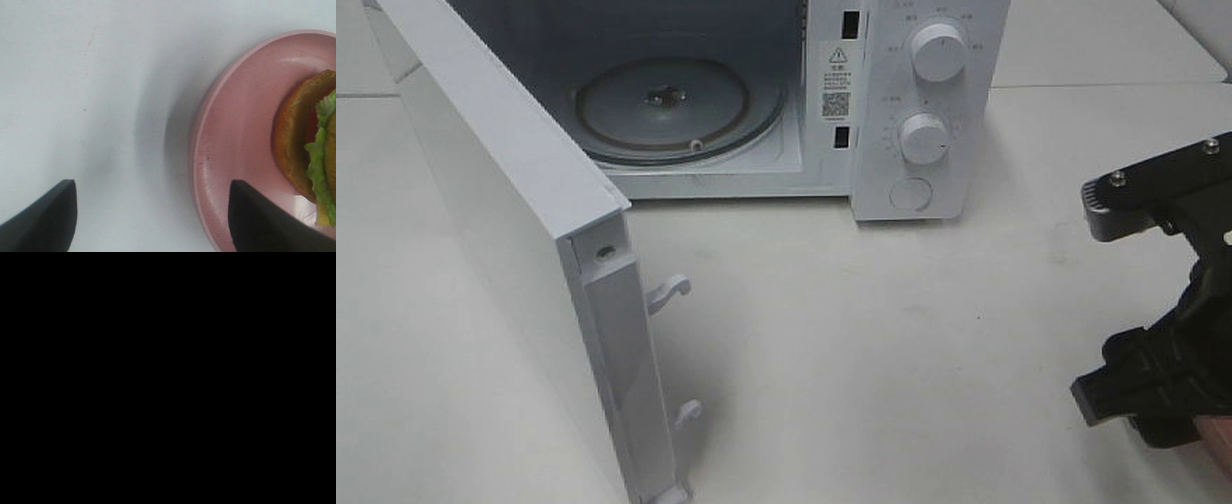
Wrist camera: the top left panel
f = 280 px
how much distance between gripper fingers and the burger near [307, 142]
I'd put it at 15.0 cm.
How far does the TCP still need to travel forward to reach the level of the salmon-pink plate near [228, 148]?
10.7 cm or so.
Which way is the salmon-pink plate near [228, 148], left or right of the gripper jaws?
That's right.
